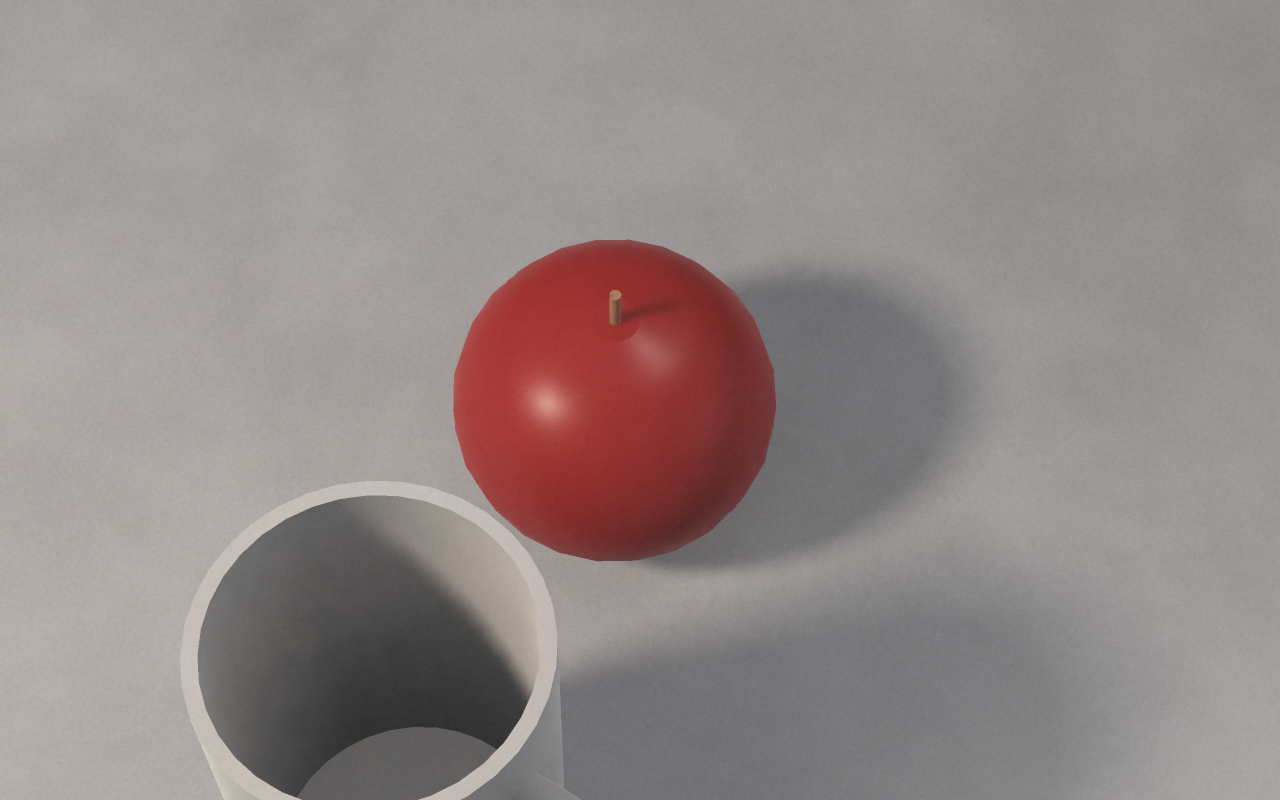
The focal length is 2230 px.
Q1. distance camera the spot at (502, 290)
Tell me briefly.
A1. In camera coordinates, the spot at (502, 290) has a depth of 49.7 cm.

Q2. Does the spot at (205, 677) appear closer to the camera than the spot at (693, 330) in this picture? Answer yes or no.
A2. yes

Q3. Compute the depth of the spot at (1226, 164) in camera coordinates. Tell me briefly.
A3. The spot at (1226, 164) is at a depth of 58.7 cm.

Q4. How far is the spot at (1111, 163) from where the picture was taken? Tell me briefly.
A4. Looking through the camera, the spot at (1111, 163) is about 58.6 cm away.

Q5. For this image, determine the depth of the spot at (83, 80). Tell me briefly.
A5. Measured from the camera, the spot at (83, 80) is 59.5 cm away.

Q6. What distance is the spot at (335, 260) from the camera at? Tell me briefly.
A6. The spot at (335, 260) sits 56.7 cm from the camera.

